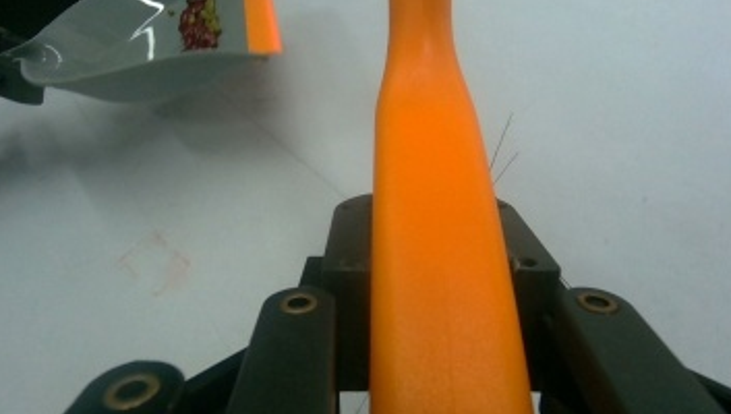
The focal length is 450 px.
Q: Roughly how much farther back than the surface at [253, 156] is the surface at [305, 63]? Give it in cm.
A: 6
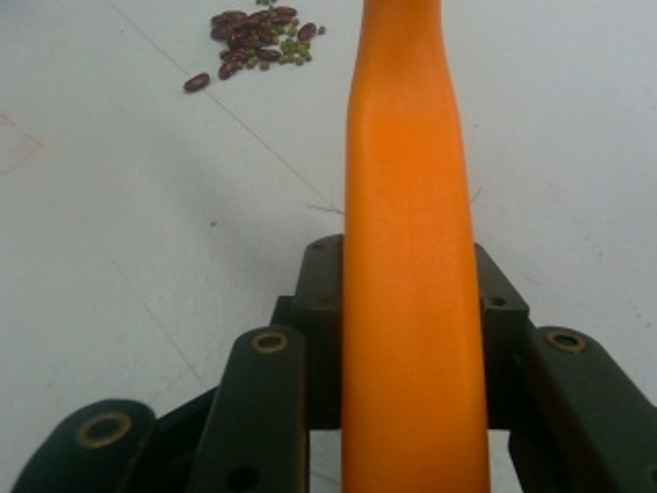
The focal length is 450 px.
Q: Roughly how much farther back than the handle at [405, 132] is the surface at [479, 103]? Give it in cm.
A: 16
